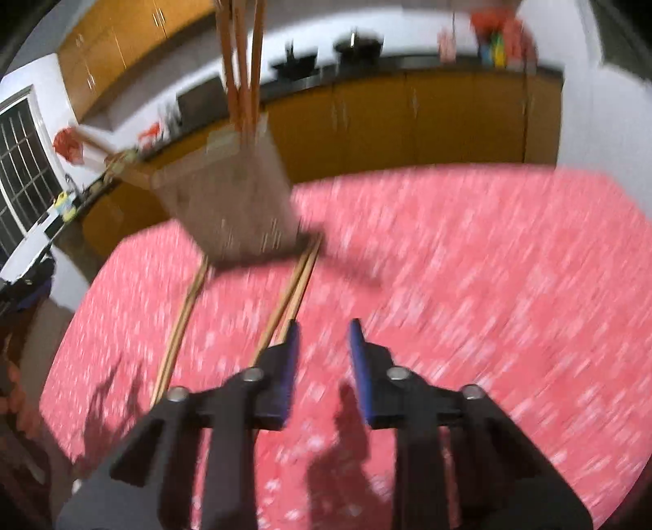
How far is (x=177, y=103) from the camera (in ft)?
4.567

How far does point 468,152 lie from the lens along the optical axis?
1.190 meters

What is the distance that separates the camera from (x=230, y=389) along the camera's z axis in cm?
7.0

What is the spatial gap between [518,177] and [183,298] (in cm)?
50.7

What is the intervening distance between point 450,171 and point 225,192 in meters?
0.316

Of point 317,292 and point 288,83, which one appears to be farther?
point 288,83

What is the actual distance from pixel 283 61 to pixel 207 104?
76.7 centimetres

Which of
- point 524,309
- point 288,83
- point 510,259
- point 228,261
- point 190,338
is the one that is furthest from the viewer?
point 288,83

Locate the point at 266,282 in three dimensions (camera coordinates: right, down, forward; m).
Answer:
(-0.061, 0.017, 0.257)

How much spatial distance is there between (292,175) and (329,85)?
22.29 inches

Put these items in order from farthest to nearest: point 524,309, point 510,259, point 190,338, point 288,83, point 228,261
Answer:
point 288,83
point 228,261
point 190,338
point 510,259
point 524,309

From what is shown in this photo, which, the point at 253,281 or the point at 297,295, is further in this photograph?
the point at 253,281

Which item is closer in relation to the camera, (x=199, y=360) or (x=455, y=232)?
(x=199, y=360)

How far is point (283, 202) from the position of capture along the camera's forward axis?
0.748 feet

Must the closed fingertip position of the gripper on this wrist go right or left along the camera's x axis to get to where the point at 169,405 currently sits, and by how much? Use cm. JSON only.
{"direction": "left", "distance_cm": 5.0}

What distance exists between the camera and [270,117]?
44.36 inches

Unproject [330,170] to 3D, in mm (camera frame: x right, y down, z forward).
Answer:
(30, -543, 1352)

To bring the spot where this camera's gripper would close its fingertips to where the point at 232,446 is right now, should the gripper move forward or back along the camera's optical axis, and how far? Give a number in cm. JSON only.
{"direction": "back", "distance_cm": 8.1}

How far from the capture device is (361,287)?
222 millimetres

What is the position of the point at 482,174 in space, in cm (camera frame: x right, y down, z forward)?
(23.7, -13.8, 30.6)

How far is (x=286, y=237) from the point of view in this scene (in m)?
0.254

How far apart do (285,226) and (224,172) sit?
81 mm

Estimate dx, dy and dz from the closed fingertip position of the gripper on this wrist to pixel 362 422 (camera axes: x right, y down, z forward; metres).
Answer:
(0.023, 0.067, 0.011)

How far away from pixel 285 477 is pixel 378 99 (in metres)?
1.376

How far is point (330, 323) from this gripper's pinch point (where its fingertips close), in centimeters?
7.5

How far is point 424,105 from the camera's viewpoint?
1036 mm

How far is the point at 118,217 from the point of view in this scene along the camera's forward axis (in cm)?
122.6
